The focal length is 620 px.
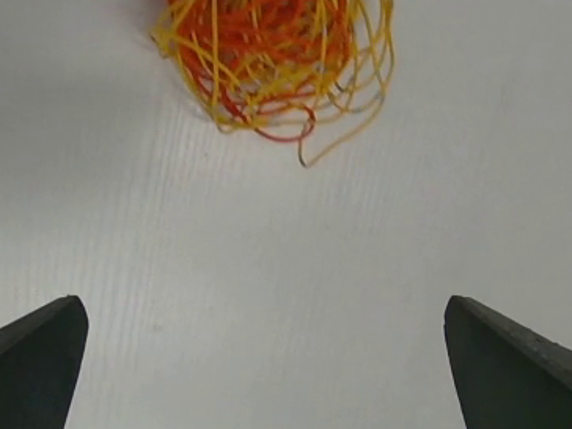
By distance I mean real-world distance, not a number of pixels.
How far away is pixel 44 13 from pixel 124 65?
0.033m

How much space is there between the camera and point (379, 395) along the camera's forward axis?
1.145 feet

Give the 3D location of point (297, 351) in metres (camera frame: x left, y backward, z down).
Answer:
(-0.004, -0.312, 0.072)

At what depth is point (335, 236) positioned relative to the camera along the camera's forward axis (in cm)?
29.5

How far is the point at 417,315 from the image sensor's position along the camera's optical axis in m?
0.336

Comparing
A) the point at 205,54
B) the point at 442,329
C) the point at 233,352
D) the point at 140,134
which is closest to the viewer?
the point at 205,54

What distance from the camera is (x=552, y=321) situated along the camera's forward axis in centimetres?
38.4

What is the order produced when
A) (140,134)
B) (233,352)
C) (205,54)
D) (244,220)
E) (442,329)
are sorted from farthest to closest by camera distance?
1. (442,329)
2. (233,352)
3. (244,220)
4. (140,134)
5. (205,54)

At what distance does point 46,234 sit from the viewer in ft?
0.782

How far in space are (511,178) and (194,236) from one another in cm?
17.6

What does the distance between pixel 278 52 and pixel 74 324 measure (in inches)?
5.29

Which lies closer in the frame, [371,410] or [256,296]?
[256,296]

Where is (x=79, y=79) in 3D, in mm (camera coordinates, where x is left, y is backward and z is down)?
(78, -225, -49)

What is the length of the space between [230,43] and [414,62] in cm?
9.9

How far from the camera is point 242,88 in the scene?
0.794 ft

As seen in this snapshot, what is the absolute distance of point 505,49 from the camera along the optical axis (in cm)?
30.6

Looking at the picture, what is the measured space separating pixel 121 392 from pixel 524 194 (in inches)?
9.24

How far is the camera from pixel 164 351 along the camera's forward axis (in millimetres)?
280

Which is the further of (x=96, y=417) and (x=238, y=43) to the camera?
(x=96, y=417)

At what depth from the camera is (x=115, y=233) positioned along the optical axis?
0.250 meters

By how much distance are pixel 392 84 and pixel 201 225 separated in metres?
0.107

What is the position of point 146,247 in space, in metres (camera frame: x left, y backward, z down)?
(0.061, -0.257, 0.015)

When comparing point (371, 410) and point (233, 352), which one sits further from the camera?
point (371, 410)
